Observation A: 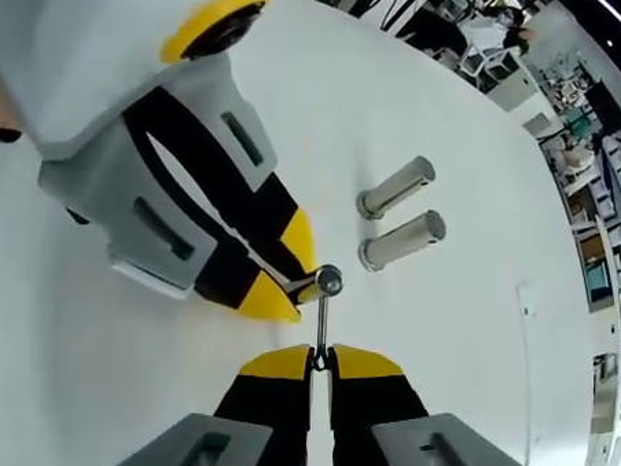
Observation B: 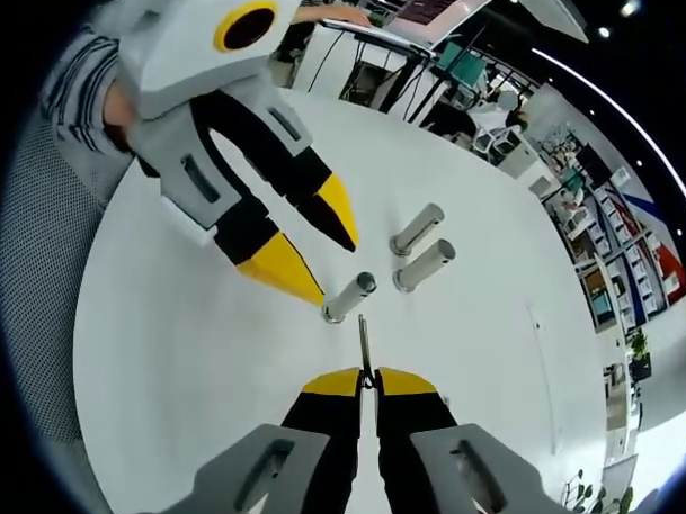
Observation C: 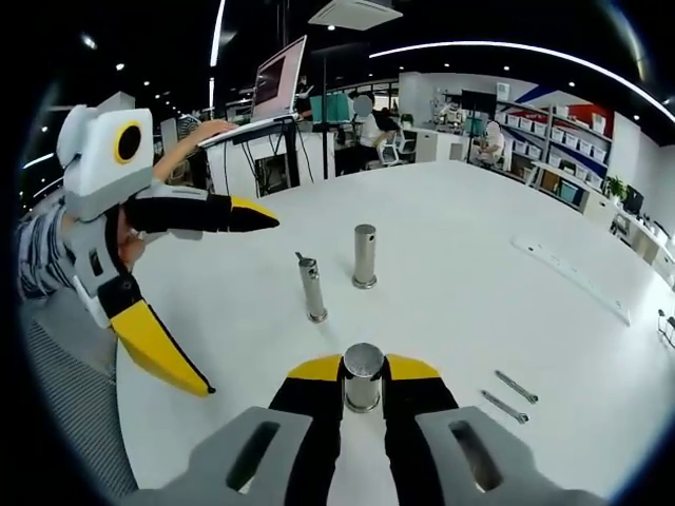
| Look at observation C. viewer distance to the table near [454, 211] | 15.5 inches |
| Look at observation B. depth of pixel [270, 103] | 4.3 inches |
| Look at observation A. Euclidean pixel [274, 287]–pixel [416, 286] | 5.9 inches |
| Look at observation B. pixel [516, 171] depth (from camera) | 94.3 inches |
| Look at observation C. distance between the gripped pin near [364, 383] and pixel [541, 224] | 21.2 inches |
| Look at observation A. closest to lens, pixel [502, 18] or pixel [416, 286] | Pixel [416, 286] |
